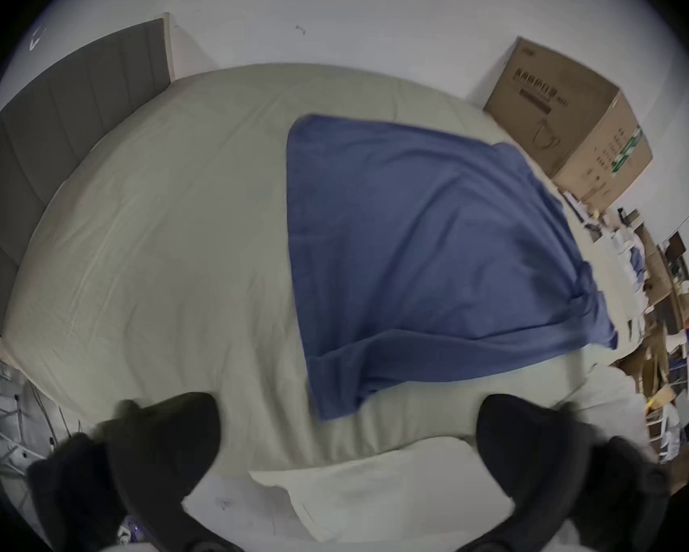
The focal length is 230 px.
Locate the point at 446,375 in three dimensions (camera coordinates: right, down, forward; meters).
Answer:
(0.094, 0.092, 0.185)

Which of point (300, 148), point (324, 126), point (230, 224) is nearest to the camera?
point (230, 224)

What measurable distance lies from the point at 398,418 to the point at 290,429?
0.089 meters

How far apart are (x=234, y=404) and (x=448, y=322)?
206 millimetres

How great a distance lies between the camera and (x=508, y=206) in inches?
12.98

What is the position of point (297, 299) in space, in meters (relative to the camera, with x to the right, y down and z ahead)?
(-0.041, 0.021, 0.195)

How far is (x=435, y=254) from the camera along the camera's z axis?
242 millimetres

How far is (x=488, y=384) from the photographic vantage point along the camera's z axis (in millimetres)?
189

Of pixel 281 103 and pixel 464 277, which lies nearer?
pixel 464 277

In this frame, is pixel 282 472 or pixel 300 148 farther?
pixel 300 148

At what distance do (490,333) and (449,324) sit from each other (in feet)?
0.194

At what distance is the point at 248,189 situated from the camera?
0.829 ft

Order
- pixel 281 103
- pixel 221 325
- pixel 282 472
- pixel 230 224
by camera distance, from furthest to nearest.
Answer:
pixel 281 103
pixel 230 224
pixel 221 325
pixel 282 472

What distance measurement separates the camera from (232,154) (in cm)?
28.5

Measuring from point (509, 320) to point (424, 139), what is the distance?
34.3cm

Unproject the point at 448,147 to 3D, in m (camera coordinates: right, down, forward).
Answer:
(0.197, -0.249, 0.366)

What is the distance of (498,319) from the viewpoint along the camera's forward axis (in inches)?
8.68

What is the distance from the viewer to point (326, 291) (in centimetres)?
20.2

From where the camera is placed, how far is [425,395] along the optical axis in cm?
17.4

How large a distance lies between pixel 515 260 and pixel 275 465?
1.223ft

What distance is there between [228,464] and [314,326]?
0.137 metres

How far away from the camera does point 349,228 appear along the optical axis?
0.789 ft

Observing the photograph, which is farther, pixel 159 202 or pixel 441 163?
pixel 441 163
